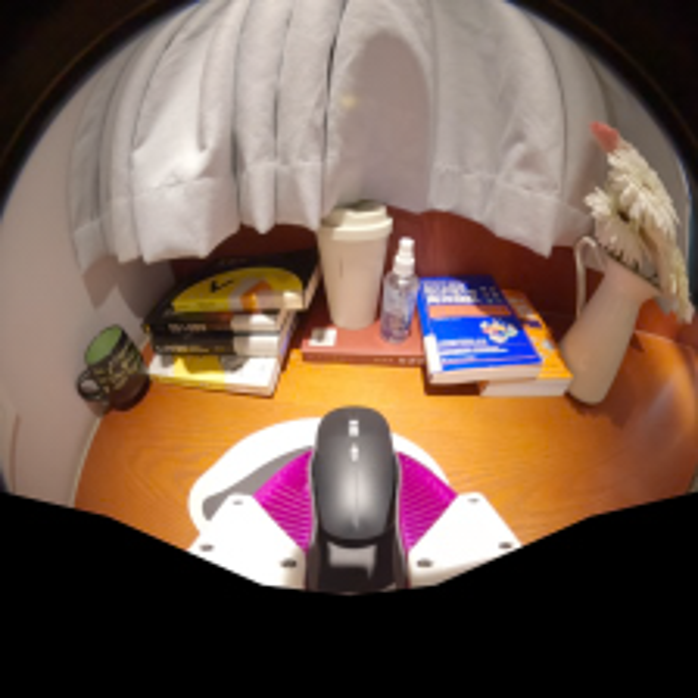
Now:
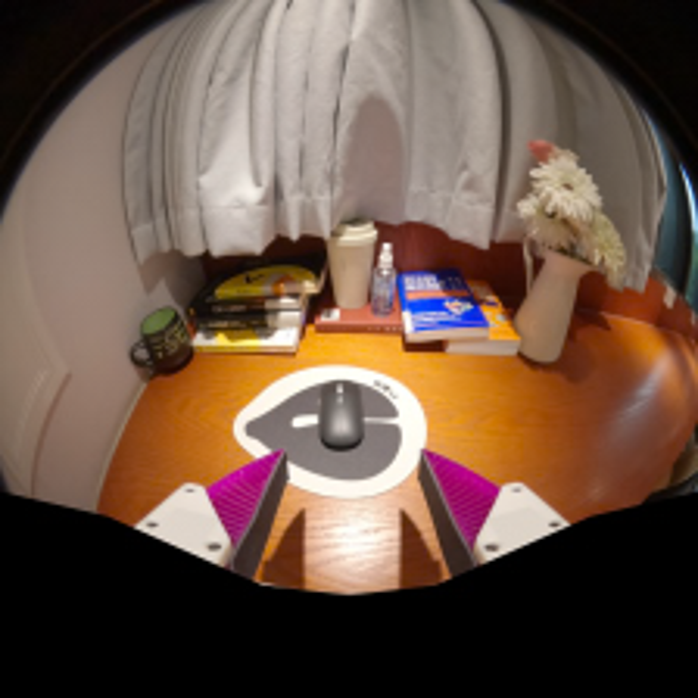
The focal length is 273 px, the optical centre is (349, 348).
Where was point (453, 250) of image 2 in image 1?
[488, 251]
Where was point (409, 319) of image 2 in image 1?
[435, 349]
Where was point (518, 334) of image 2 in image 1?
[569, 370]
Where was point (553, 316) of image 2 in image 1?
[611, 348]
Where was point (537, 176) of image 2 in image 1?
[618, 166]
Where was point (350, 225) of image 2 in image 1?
[352, 211]
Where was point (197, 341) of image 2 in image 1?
[154, 368]
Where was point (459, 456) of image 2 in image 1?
hidden
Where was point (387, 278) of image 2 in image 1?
[406, 290]
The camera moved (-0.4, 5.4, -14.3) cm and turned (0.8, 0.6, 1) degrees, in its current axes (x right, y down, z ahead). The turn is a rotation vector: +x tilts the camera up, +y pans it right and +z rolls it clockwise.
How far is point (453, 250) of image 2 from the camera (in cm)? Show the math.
Match in image 1: (488, 251)
Lens distortion: too large to triangulate
Depth by eye ≈ 54.5 cm
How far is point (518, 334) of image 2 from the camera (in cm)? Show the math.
Match in image 1: (569, 370)
Lens distortion: too large to triangulate
Depth by eye ≈ 44.5 cm
